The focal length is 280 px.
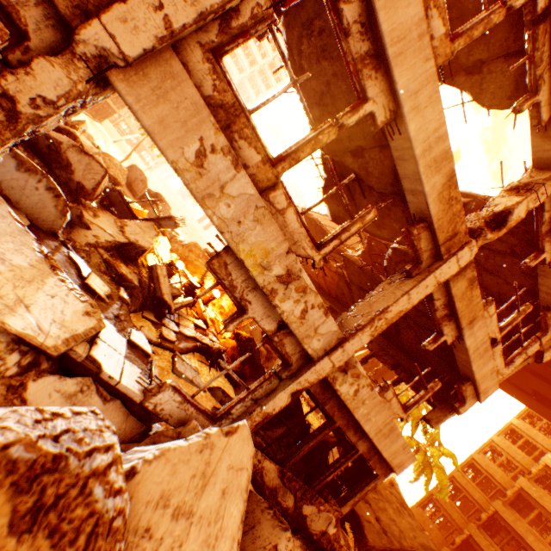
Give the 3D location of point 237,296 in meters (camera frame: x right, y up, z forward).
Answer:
(-0.56, -0.31, 4.02)

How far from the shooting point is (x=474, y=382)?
23.2ft

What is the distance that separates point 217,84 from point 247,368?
8987mm

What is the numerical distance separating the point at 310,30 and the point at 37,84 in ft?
13.4

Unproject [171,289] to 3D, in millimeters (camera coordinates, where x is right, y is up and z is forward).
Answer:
(-3204, -439, 8508)

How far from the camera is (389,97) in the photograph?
3.76 m

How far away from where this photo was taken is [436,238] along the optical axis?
15.9 ft

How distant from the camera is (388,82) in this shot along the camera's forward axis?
3.68 m

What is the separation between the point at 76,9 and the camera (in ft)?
7.86

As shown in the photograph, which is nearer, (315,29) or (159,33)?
(159,33)

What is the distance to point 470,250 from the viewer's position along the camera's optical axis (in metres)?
5.16

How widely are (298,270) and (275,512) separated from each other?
3.27 meters

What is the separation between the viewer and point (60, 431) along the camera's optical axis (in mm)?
1938

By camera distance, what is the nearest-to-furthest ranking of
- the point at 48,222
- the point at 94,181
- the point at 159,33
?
the point at 159,33 < the point at 48,222 < the point at 94,181

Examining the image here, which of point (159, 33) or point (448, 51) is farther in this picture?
point (448, 51)

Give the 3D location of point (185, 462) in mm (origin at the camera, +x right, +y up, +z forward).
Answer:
(-945, -1966, 2893)

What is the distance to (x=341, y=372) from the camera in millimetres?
5160

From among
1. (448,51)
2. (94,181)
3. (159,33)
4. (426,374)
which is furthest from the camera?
(426,374)

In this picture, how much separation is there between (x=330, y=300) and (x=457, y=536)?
2611 cm

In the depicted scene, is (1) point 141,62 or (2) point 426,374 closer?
(1) point 141,62

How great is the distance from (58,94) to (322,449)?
9724mm

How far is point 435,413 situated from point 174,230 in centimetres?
1602

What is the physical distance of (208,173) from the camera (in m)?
3.21
